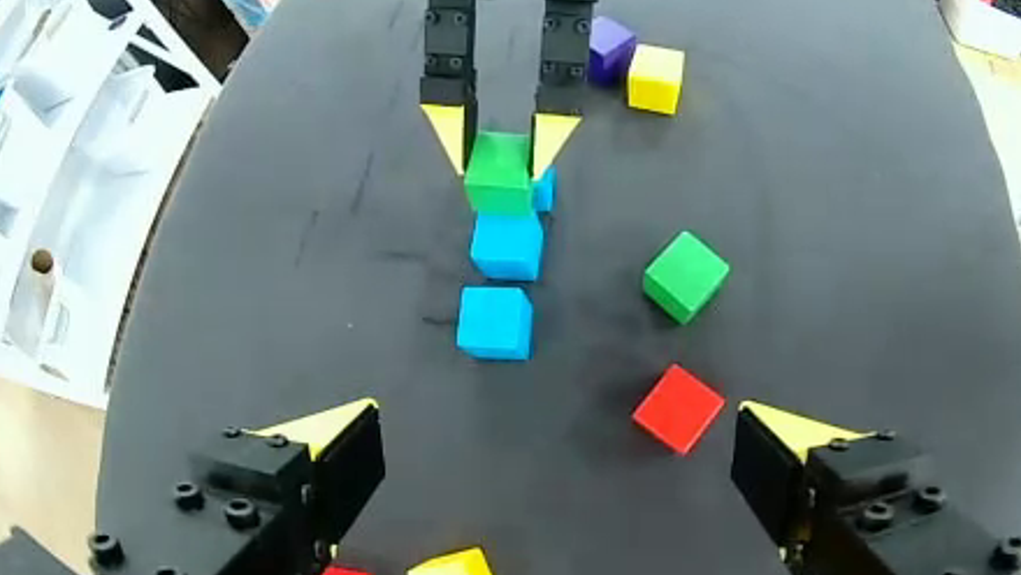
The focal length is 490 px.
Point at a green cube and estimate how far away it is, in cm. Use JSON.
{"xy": [685, 277], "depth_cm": 22.6}
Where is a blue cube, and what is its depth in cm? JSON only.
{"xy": [495, 325], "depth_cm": 22.7}
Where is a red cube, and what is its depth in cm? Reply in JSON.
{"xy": [681, 406], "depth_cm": 20.1}
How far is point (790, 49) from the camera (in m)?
0.317
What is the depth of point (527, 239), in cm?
24.5
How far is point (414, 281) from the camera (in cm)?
27.5
